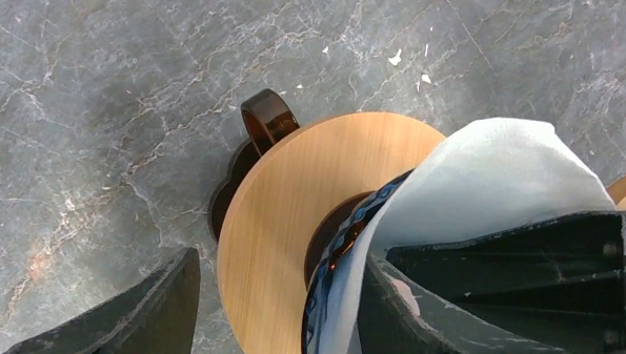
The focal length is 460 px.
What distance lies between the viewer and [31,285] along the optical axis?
0.22 meters

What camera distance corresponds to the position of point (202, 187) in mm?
248

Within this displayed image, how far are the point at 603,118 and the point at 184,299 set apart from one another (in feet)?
1.16

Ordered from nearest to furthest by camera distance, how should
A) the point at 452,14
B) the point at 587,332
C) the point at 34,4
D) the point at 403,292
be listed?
the point at 403,292 → the point at 587,332 → the point at 34,4 → the point at 452,14

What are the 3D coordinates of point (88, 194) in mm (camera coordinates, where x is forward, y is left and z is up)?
(226, 115, -9)

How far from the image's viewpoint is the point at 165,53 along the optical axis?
0.766ft

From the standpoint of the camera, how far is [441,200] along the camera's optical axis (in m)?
0.15

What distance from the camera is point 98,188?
0.23m

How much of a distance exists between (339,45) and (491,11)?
0.367 ft

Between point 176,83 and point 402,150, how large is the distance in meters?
0.12

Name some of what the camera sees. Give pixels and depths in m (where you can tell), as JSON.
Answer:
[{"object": "brown glass handle", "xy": [267, 121]}, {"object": "white paper coffee filter", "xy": [490, 173]}, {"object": "round wooden collar", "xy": [290, 221], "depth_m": 0.171}]

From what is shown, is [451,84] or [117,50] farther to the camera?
[451,84]

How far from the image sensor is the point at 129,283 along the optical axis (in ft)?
0.78

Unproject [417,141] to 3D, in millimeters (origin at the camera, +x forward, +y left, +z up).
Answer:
(189, -42, 14)

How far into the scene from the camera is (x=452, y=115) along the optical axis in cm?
30.5

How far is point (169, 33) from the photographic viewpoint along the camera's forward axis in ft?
0.76

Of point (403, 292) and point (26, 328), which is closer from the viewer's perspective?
point (403, 292)

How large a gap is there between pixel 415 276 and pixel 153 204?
14.6cm
